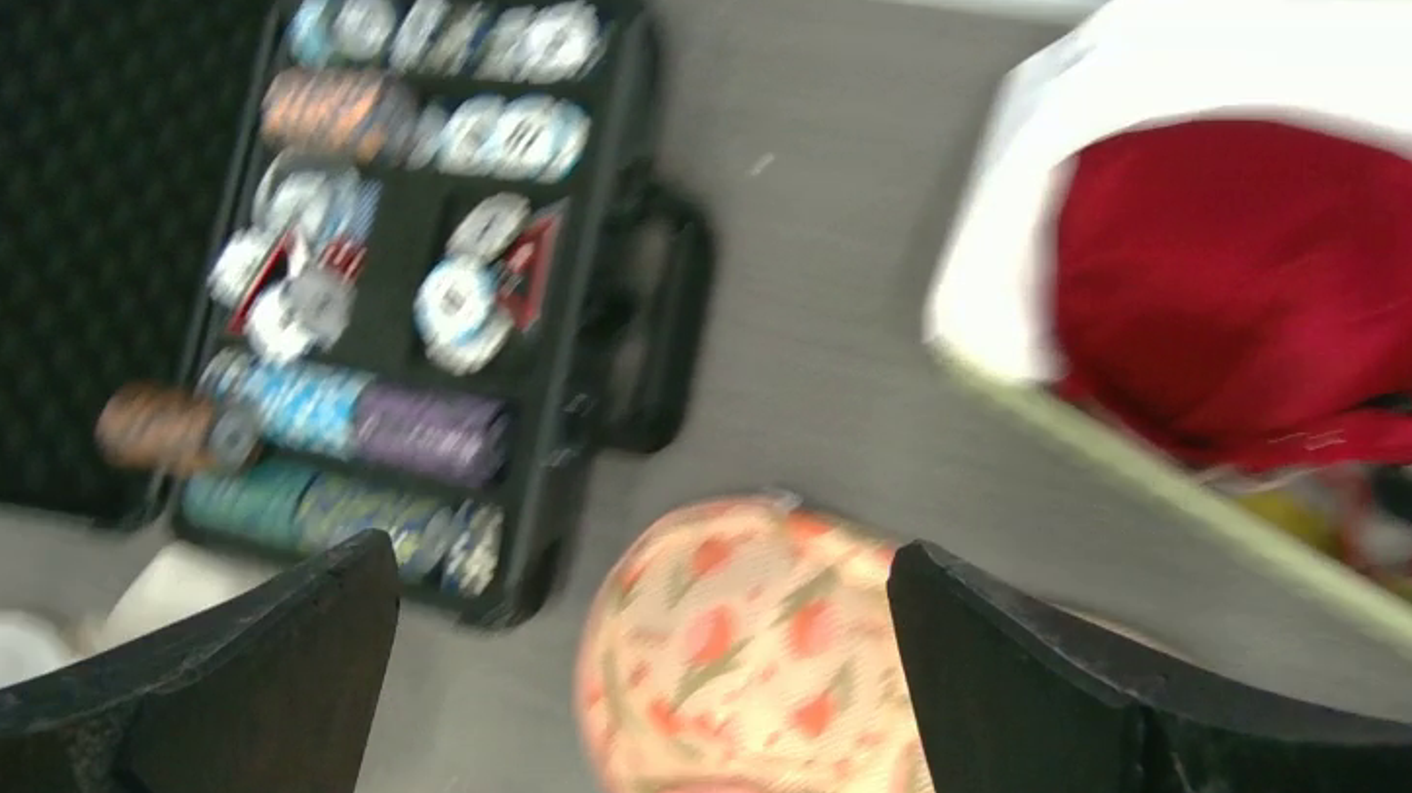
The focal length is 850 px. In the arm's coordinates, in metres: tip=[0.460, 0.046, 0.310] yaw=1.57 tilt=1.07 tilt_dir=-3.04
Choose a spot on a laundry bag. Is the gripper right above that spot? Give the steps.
Laundry bag: at (1212, 299)
Going straight down, the gripper lands at: (748, 589)
Gap right in the picture ≈ 0.168 m
Gap up in the picture ≈ 0.094 m
Picture right, in the arm's axes = (cos(yaw), sin(yaw)) = (cos(1.57), sin(1.57)) = (0.001, 1.000)
Picture up, in the arm's axes = (-sin(yaw), cos(yaw)) = (-1.000, 0.001)
Move = gap right · picture right + gap up · picture up = 0.168 · (0.001, 1.000) + 0.094 · (-1.000, 0.001) = (-0.094, 0.168) m
Target = tip + move = (0.460, 0.046) + (-0.094, 0.168) = (0.366, 0.214) m
Length of the move = √((-0.094)² + 0.168²) = 0.193 m
Lined up (within 0.02 m)? 0.193 ≥ 0.02, so no
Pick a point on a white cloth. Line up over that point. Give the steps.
White cloth: at (1360, 61)
Going straight down, the gripper lands at: (748, 589)
Gap right in the picture ≈ 0.229 m
Gap up in the picture ≈ 0.182 m
Picture right, in the arm's axes = (cos(yaw), sin(yaw)) = (cos(1.57), sin(1.57)) = (0.001, 1.000)
Picture up, in the arm's axes = (-sin(yaw), cos(yaw)) = (-1.000, 0.001)
Move = gap right · picture right + gap up · picture up = 0.229 · (0.001, 1.000) + 0.182 · (-1.000, 0.001) = (-0.182, 0.229) m
Target = tip + move = (0.460, 0.046) + (-0.182, 0.229) = (0.278, 0.275) m
Length of the move = √((-0.182)² + 0.229²) = 0.293 m
Lined up before the move (within 0.02 m)? 0.293 ≥ 0.02, so no
